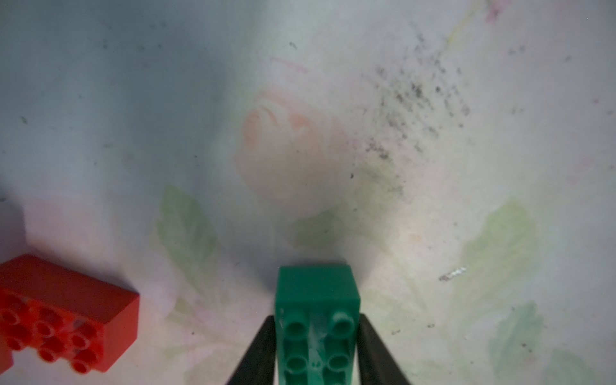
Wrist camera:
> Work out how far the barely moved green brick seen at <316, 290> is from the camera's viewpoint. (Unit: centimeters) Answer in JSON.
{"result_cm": 8.3}
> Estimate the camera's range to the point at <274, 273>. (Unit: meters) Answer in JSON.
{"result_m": 0.105}
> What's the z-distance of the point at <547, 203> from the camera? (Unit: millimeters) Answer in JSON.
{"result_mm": 84}
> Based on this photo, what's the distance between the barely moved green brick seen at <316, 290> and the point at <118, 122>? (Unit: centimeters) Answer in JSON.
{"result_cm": 10.3}
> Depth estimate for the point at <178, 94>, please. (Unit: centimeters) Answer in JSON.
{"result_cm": 8.4}
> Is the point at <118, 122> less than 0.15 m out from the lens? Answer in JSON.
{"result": true}
